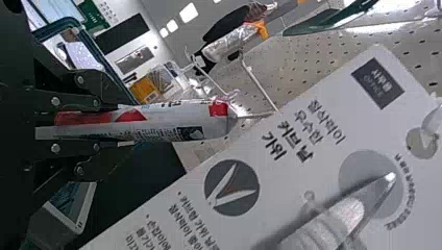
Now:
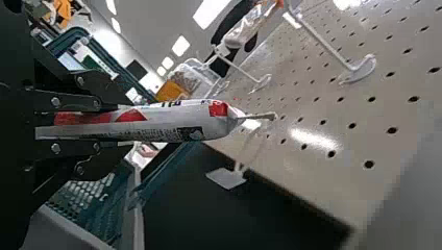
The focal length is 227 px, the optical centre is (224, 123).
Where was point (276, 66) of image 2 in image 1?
[248, 82]
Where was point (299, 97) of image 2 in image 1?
[246, 123]
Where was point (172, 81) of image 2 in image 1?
[149, 78]
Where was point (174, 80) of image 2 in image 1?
[151, 77]
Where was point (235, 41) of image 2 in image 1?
[211, 56]
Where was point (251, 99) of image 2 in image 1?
hidden
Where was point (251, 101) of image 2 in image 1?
hidden
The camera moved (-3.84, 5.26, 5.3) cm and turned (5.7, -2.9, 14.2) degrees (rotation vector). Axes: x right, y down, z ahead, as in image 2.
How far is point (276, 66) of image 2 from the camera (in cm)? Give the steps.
In image 1: (248, 82)
Lens distortion: small
Corrected for the turn = (248, 82) rotated by (-5.7, 2.9, -14.2) degrees = (251, 99)
Parallax in y = 99 − 66 = 33 px
Pixels from centre = 99 − 123 = -24 px
Depth = (focal length × move down − pixels from centre × move ahead) / parallax = (227 × 5.26 − (-24) × 5.3) / 33 = (1194.02 − (-127.2)) / 33 = 1321.22 / 33 = 40.0 cm
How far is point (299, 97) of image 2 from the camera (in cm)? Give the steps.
In image 1: (246, 123)
Lens distortion: small
Corrected for the turn = (246, 123) rotated by (-5.7, 2.9, -14.2) degrees = (260, 139)
Parallax in y = 139 − 97 = 42 px
Pixels from centre = 139 − 123 = 16 px
Depth = (focal length × move down − pixels from centre × move ahead) / parallax = (227 × 5.26 − 16 × 5.3) / 42 = (1194.02 − 84.8) / 42 = 1109.22 / 42 = 26.4 cm
